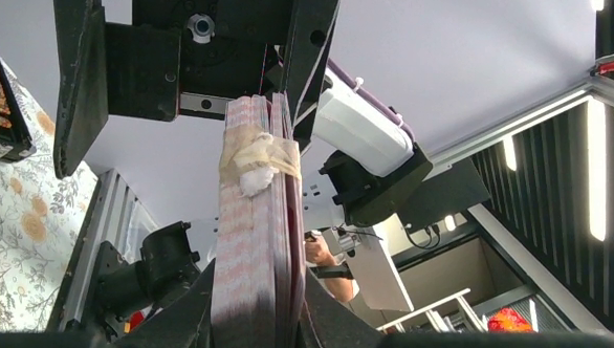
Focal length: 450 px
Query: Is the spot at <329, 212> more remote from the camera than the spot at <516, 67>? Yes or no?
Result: No
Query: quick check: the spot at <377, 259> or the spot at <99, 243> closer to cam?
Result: The spot at <99, 243>
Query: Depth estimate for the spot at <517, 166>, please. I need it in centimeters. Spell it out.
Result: Four hundred thirty-five centimetres
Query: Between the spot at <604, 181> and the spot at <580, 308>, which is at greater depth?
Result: The spot at <580, 308>
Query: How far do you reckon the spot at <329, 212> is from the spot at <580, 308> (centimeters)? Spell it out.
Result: Four hundred thirty-four centimetres
